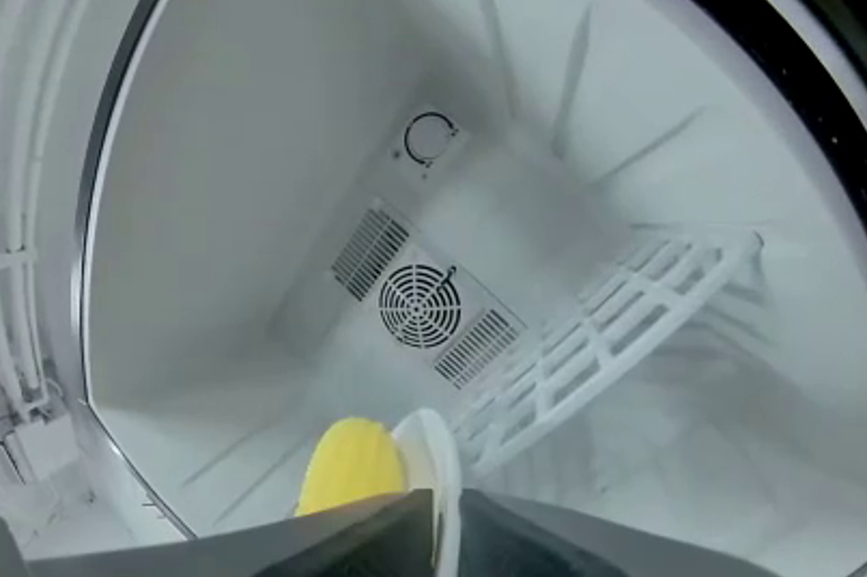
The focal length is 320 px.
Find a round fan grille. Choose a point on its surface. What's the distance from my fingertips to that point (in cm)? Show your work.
Where the fingertips would meet: pixel (428, 480), depth ≈ 10.7 cm
Round fan grille: pixel (420, 302), depth ≈ 30.6 cm
Ahead = object depth - fingertip depth = 30.6 - 10.7 = 19.9 cm
Right of the fingertips ≈ -1.9 cm
Down from the fingertips ≈ -7.8 cm
Straight-line distance = sqrt(ahead^2 + right^2 + down^2) = sqrt(19.9^2 + (-1.9)^2 + (-7.8)^2) = 21.5 cm
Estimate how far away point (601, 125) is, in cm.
12.2
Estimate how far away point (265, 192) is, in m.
0.218
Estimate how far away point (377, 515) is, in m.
0.086
